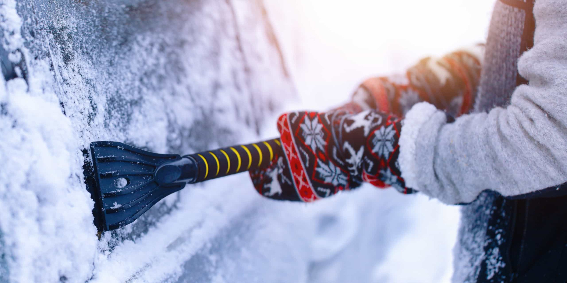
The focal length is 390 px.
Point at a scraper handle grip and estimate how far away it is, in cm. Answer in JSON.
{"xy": [219, 162], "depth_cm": 45.2}
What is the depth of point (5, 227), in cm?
30.5
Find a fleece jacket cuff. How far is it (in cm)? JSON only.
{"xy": [411, 141], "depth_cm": 45.6}
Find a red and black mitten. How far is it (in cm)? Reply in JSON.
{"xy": [332, 155], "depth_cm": 51.6}
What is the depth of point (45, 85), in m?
0.350
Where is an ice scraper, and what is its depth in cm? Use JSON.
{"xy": [156, 175], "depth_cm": 40.1}
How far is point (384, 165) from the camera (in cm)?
49.4
